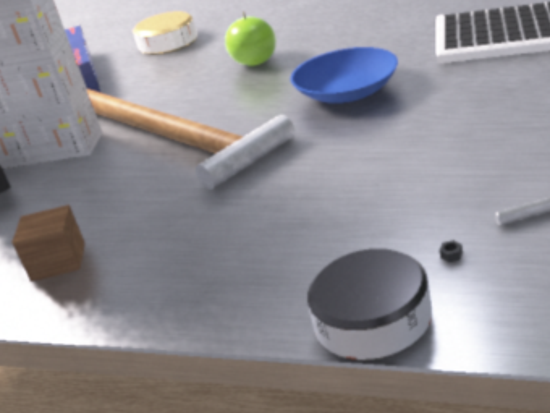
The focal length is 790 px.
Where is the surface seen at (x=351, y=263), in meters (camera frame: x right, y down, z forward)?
(0.056, 0.041, 0.574)

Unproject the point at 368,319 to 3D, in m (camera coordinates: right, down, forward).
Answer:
(0.061, 0.074, 0.520)

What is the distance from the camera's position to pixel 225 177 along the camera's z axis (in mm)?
780

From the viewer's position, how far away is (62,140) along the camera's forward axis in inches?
35.43

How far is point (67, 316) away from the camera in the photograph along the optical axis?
0.664 meters

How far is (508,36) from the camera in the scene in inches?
35.38

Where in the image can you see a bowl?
[345, 73]

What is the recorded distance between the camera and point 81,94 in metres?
0.907

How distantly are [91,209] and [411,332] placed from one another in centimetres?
38.9

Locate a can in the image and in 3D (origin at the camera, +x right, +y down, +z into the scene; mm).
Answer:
(371, 303), at (65, 65, 532)

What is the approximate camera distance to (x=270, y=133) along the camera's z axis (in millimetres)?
808

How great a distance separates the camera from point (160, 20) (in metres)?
1.161

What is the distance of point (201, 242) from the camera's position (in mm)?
710
